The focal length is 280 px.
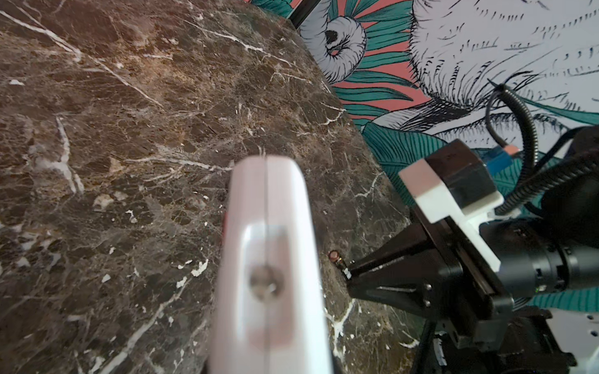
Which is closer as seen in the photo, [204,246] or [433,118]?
[204,246]

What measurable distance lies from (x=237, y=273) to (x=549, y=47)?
2.456 feet

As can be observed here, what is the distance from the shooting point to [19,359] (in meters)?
0.156

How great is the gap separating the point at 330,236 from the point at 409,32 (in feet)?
1.762

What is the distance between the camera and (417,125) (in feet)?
2.355

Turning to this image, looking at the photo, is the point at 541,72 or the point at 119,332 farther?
the point at 541,72

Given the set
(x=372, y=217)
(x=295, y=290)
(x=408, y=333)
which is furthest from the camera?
(x=372, y=217)

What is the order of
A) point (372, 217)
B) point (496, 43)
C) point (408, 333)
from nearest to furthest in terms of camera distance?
point (408, 333) → point (372, 217) → point (496, 43)

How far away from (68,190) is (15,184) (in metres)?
0.033

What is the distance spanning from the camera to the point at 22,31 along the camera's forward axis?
0.735ft

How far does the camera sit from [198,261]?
0.863 ft

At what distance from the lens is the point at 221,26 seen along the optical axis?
481 mm

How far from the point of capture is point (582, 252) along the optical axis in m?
0.230

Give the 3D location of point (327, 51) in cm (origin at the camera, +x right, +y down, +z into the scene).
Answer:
(7.9, -37.5, 79.7)

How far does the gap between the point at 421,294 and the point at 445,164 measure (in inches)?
4.35

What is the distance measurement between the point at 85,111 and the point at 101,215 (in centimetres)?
10.1

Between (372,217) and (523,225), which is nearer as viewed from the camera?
(523,225)

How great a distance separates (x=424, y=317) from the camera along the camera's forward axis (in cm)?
9.5

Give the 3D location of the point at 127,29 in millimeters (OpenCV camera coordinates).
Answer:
(-221, -189, 316)

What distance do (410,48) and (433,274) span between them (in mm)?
619

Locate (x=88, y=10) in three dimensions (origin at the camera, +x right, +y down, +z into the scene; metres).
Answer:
(-0.251, -0.196, 0.286)

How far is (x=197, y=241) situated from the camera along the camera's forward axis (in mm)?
271

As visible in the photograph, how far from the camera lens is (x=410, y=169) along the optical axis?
212mm
